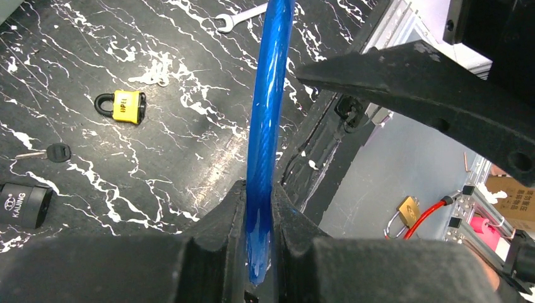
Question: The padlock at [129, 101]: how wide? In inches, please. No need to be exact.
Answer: around 2 inches

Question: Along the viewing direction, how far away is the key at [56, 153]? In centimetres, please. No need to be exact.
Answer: around 39 centimetres

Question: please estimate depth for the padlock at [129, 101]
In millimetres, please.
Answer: around 406 millimetres

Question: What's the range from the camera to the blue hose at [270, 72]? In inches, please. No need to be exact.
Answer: around 4 inches

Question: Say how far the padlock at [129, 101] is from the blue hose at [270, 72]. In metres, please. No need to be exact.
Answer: around 0.36 metres

